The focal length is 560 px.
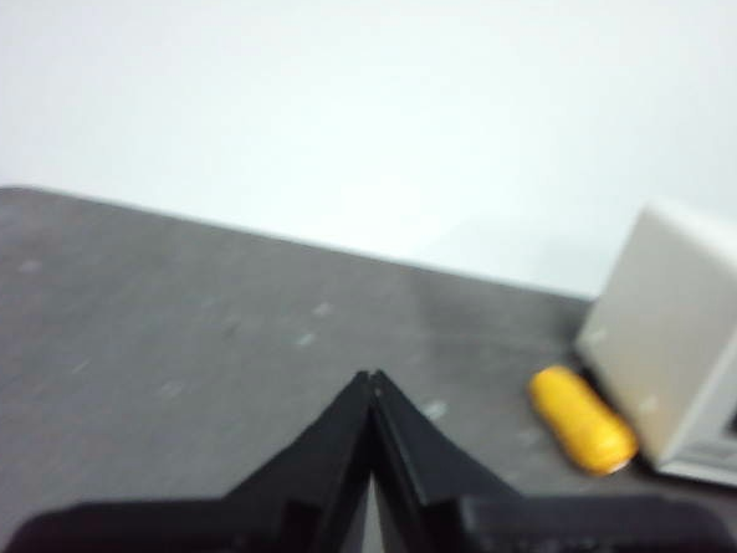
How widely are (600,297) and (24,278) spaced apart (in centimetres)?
59.4

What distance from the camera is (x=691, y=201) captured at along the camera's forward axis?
2.720 ft

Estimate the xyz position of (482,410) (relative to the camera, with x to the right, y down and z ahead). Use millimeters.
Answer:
(108, 127, 536)

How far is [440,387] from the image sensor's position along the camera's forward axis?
0.554 m

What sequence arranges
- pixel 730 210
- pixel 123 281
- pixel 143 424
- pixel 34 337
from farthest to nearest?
pixel 730 210 → pixel 123 281 → pixel 34 337 → pixel 143 424

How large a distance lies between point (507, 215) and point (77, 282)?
22.07 inches

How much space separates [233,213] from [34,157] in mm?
257

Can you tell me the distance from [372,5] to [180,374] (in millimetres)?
486

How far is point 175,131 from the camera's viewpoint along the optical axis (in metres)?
0.730

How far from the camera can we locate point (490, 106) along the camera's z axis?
0.747 meters

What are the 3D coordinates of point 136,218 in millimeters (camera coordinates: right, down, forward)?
(-304, -77, 741)

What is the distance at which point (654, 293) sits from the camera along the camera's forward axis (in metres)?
0.534

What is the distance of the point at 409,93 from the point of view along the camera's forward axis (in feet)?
2.400

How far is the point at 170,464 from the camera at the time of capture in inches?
15.27

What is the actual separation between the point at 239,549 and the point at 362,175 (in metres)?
0.742

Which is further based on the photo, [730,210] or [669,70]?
[730,210]

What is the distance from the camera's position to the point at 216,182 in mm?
763

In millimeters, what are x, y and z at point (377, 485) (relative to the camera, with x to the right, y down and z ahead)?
(2, 43, 115)

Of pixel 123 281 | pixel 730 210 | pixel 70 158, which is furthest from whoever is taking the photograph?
pixel 730 210

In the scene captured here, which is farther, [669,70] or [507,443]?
[669,70]

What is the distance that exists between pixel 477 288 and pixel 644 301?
0.278m

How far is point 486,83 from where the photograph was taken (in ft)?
2.406

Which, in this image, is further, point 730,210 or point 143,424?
point 730,210
